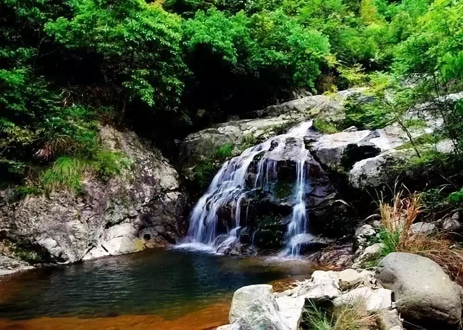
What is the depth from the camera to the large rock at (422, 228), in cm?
533.2
